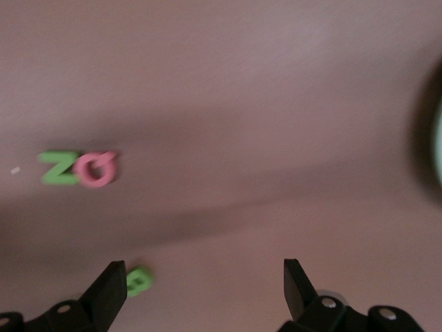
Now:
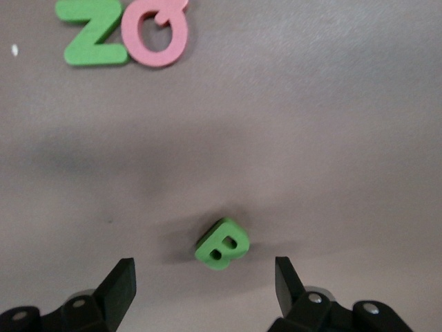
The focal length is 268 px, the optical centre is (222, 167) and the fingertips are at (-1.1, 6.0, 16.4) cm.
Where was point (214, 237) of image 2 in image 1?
[129, 278]
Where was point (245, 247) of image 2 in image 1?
[148, 284]
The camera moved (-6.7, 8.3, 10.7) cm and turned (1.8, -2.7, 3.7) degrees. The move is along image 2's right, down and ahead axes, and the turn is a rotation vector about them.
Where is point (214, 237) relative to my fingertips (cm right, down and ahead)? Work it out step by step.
Match in image 1: (129, 278)
Lens distortion: small
Corrected for the turn = (129, 278) rotated by (-1.8, 2.7, -3.7) degrees = (149, 292)
Shift in x = 149 − 214 = -65 px
Pixels from centre = 149 − 222 = -73 px
Depth = (focal length × move right − pixels from centre × move ahead) ÷ shift = (268 × (-6.7) − (-73) × 10.7) ÷ (-65) = (-1795.6 − (-781.1)) ÷ (-65) = -1014.5 ÷ (-65) = 15.6 cm
Right of the camera = (x − centre x) × depth ÷ focal length = (214 − 222) × 15.6 ÷ 268 = -0.5 cm
Down from the camera = (y − centre y) × depth ÷ focal length = (237 − 167) × 15.6 ÷ 268 = 4.1 cm
From the fingertips = (right, down, depth) − fingertips = (-0.5, 4.1, 15.6) − (-1.1, 6.0, 16.4) = (0.6, -1.9, -0.8) cm
Would closing now pinch that exact spot? no
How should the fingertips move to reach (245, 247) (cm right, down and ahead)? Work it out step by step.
Match in image 1: (148, 284)
Lens distortion: small
Corrected for the turn = (148, 284) rotated by (-1.8, 2.7, -3.7) degrees = (168, 297)
Shift in x = 168 − 245 = -77 px
Pixels from centre = 168 − 222 = -54 px
Depth = (focal length × move right − pixels from centre × move ahead) ÷ shift = (268 × (-6.7) − (-54) × 10.7) ÷ (-77) = (-1795.6 − (-577.8)) ÷ (-77) = -1217.8 ÷ (-77) = 15.8 cm
Right of the camera = (x − centre x) × depth ÷ focal length = (245 − 222) × 15.8 ÷ 268 = 1.4 cm
Down from the camera = (y − centre y) × depth ÷ focal length = (247 − 167) × 15.8 ÷ 268 = 4.7 cm
From the fingertips = (right, down, depth) − fingertips = (1.4, 4.7, 15.8) − (-1.1, 6.0, 16.4) = (2.5, -1.3, -0.6) cm
Would closing now pinch that exact spot? maybe
